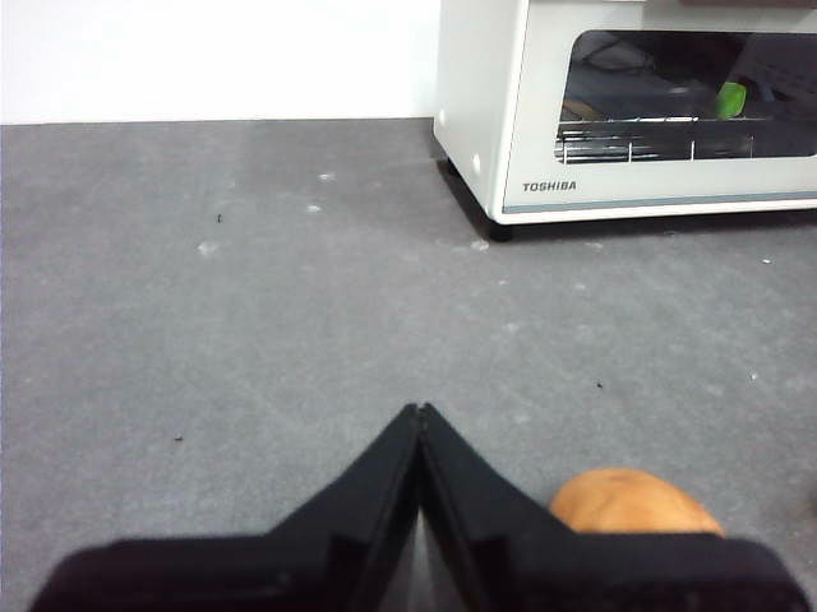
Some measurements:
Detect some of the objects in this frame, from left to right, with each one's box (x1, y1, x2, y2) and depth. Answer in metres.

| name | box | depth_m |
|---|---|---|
| white toaster oven | [434, 0, 817, 226] | 0.390 |
| orange round object | [550, 468, 725, 537] | 0.194 |

